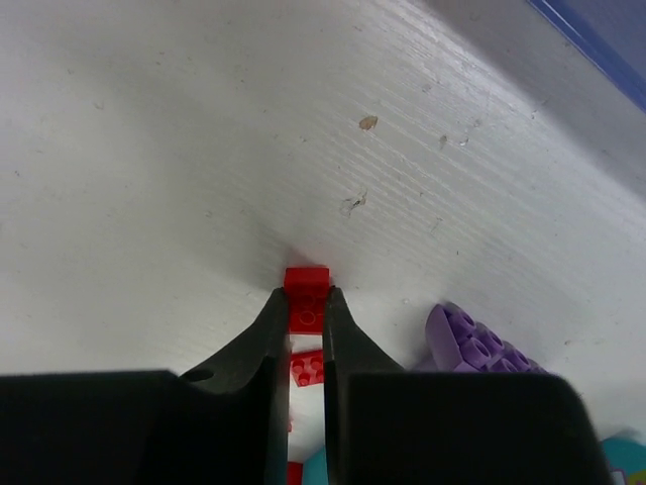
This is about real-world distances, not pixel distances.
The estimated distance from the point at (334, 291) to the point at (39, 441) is 11.1 cm.
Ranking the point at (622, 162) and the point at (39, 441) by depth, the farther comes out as the point at (622, 162).
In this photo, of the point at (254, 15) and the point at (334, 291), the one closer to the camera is the point at (254, 15).
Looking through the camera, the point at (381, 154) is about 12.8 cm away.
